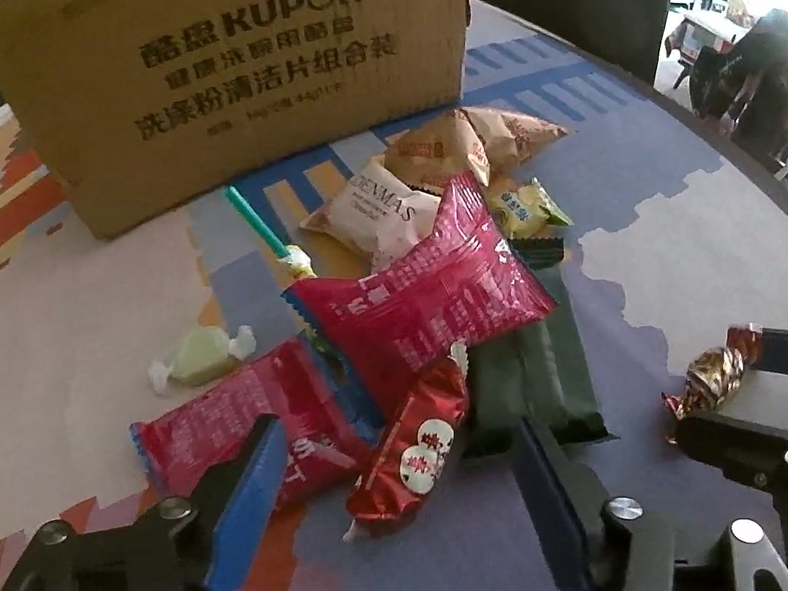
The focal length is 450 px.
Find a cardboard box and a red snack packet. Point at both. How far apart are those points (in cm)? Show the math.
Cardboard box: at (240, 30), depth ≈ 15.7 cm
Red snack packet: at (461, 285), depth ≈ 12.9 cm
Offset across the image ≈ 14.3 cm
Depth offset = 15.7 - 12.9 = 2.8 cm
Straight-line distance = √(offset across the image² + depth offset²) = √(14.3² + 2.8²) = 14.6 cm
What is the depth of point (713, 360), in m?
0.133
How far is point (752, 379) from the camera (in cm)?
14.3
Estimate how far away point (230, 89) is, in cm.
17.8
